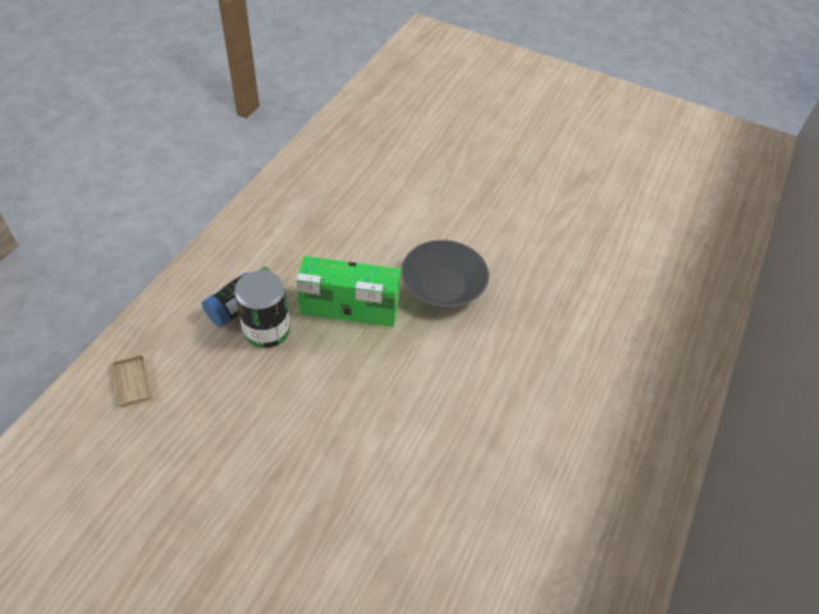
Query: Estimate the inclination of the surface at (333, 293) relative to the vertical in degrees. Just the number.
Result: 0
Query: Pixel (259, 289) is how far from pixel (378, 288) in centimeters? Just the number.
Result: 18
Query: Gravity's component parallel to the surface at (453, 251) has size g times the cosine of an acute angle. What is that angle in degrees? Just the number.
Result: 44
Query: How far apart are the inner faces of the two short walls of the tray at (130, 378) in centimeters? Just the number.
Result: 8
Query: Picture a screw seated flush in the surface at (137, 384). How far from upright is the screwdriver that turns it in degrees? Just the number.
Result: 0
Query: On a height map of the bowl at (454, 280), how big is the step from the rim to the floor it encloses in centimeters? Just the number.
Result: 3
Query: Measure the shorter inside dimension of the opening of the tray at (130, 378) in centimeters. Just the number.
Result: 4
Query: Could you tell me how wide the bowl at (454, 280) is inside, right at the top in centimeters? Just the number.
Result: 14
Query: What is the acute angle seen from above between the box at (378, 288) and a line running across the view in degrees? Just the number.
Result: 8
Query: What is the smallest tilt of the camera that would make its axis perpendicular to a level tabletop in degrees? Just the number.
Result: 38
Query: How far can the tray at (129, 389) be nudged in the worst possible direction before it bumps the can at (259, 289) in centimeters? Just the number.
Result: 15
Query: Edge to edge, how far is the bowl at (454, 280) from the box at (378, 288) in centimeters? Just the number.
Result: 1
